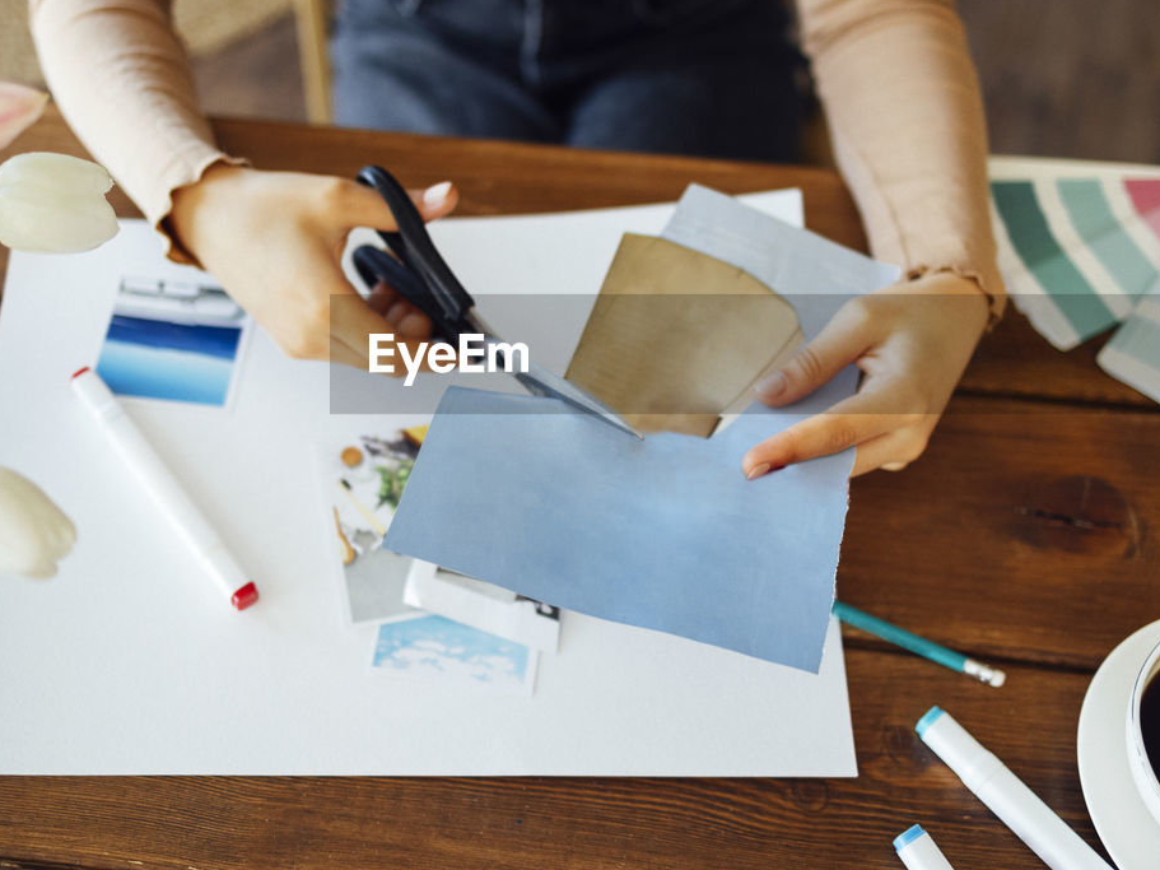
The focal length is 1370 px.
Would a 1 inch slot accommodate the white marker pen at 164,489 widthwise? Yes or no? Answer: yes
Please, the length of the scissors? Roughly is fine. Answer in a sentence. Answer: It's 7 inches long.
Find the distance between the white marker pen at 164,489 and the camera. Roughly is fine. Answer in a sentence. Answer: That's 25 inches.
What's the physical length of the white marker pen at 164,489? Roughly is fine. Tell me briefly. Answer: About 5 inches, I think.
